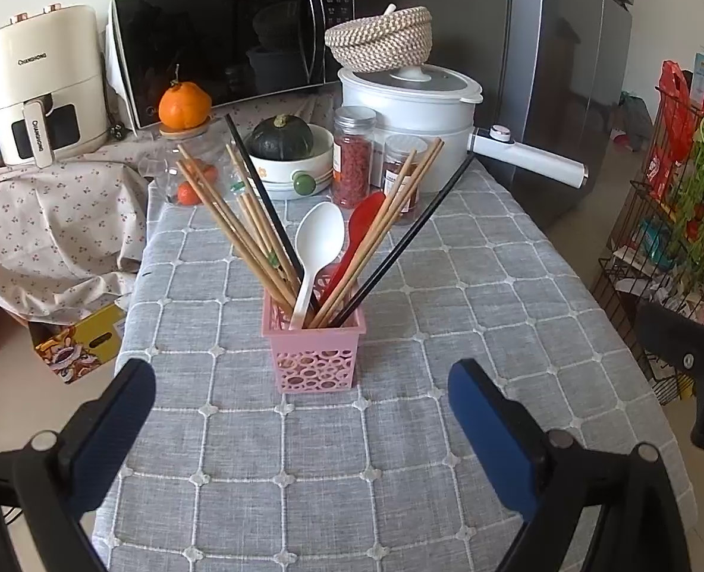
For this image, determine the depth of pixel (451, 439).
11.9 in.
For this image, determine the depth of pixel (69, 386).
23.5 in.
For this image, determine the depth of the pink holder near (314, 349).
11.1 in.
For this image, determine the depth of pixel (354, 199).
21.2 in.
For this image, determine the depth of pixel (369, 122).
17.9 in.
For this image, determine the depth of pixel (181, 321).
14.8 in.
